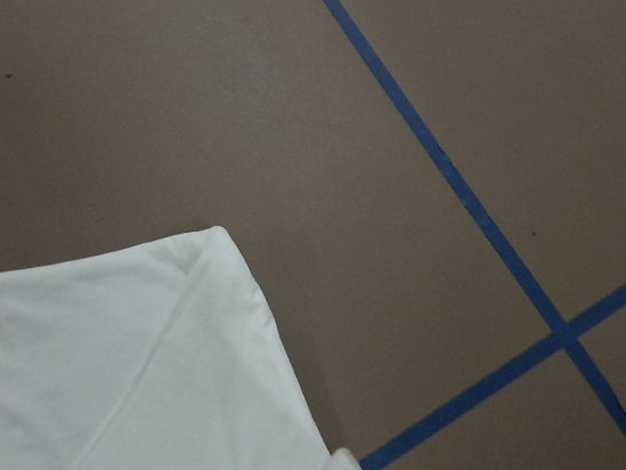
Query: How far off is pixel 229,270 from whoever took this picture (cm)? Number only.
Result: 30.7
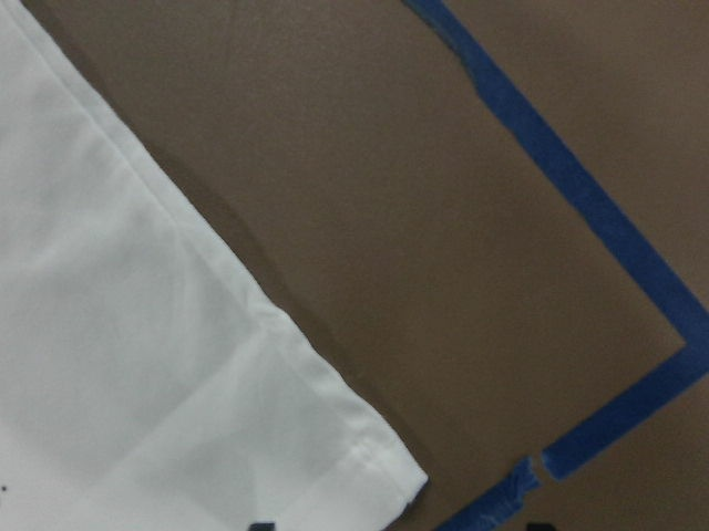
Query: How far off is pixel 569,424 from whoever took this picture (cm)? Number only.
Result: 15.2
